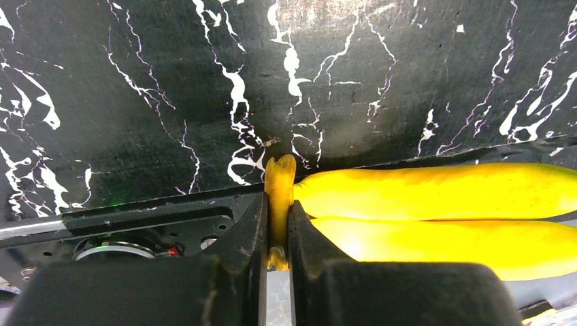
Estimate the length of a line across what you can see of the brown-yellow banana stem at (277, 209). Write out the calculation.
True size ~ 5.0 cm
Endpoints: (273, 265), (281, 157)
Size in the image = sqrt((281 - 273)**2 + (265 - 157)**2) = 108 px
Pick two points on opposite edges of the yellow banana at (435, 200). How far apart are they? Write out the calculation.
True size ~ 3.4 cm
Endpoints: (435, 167), (435, 219)
Size in the image = 219 - 167 = 52 px
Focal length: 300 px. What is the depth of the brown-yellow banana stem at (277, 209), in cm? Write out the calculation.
Distance from the camera = focal length * true size / size in the image = 300 * 5.0 / 108 = 13.9 cm
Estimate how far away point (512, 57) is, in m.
0.18
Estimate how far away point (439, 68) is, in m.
0.18
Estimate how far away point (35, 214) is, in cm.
21.0
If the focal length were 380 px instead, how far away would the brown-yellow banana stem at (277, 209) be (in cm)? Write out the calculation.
Distance from the camera = focal length * true size / size in the image = 380 * 5.0 / 108 = 17.6 cm
